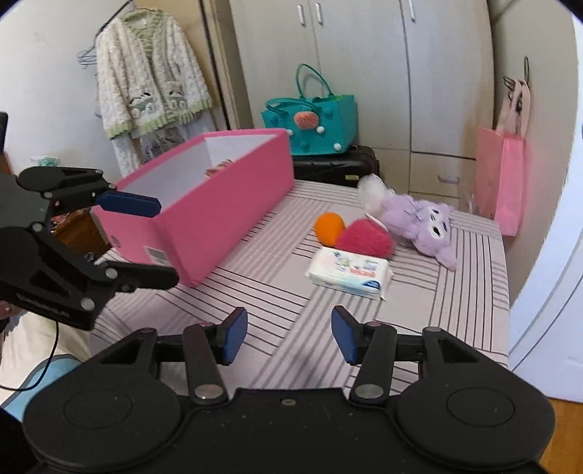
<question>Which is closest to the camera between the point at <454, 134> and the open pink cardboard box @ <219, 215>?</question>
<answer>the open pink cardboard box @ <219, 215></answer>
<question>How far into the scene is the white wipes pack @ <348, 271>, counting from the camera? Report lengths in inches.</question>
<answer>around 11.1 in</answer>
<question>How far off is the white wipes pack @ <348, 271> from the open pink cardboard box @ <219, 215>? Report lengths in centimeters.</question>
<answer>around 17.0 cm</answer>
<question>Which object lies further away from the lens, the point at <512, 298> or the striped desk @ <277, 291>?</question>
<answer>the point at <512, 298></answer>
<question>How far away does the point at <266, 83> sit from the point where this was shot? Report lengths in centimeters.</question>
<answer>around 102.7 cm</answer>
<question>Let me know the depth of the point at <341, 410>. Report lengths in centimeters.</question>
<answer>around 5.2 cm</answer>
